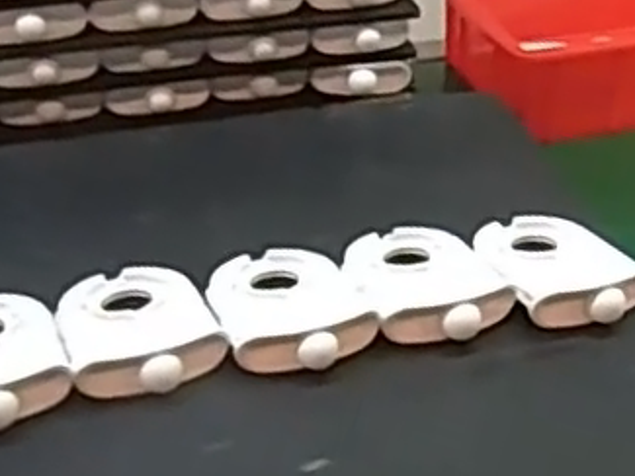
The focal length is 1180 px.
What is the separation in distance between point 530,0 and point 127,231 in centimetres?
76.3

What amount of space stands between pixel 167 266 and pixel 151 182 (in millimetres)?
91

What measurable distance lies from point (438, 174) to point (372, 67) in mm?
98

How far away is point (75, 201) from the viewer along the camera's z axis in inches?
22.53

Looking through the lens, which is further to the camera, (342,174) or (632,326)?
(342,174)

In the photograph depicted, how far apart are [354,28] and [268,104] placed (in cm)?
6.9

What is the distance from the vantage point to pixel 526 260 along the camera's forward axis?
1.678 ft

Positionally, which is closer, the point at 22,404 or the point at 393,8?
the point at 22,404

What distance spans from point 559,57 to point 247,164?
0.346m

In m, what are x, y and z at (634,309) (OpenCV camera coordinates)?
(0.135, 0.030, 0.492)

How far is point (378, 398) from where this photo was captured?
456mm

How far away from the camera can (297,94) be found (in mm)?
707

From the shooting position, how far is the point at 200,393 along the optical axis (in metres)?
0.461

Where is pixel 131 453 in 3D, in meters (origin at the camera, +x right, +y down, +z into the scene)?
(-0.067, 0.078, 0.438)

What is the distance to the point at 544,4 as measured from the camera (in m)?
1.205

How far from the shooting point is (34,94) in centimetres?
66.9

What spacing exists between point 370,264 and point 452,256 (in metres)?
0.037

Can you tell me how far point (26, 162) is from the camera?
1.952ft

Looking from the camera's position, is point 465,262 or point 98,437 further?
point 465,262

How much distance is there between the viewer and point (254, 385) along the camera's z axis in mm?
463

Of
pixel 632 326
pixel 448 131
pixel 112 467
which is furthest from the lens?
pixel 448 131

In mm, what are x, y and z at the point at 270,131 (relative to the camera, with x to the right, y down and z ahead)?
(-26, -61, 674)

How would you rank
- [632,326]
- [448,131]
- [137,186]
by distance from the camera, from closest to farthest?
1. [632,326]
2. [137,186]
3. [448,131]
